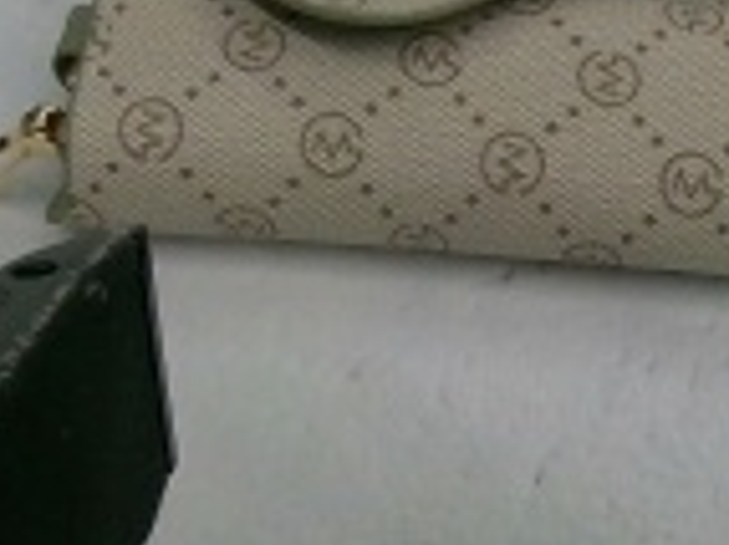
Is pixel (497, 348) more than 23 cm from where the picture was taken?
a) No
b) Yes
a
